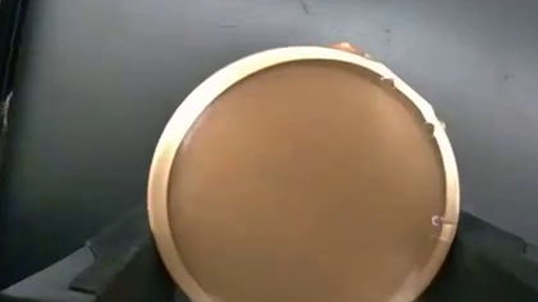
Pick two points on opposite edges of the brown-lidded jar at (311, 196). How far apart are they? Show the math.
Actual size ≈ 6.2 cm
Edge pixels: (147, 196), (459, 196)
Apparent size = 459 − 147 = 312 px
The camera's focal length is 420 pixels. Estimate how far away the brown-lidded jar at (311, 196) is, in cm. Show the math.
Depth = focal length × actual size / apparent size = 420 × 6.2 / 312 = 8.3 cm
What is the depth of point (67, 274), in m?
0.063
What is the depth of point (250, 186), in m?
0.085
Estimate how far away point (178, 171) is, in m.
0.083
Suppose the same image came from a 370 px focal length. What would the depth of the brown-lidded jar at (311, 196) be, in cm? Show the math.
Depth = focal length × actual size / apparent size = 370 × 6.2 / 312 = 7.4 cm
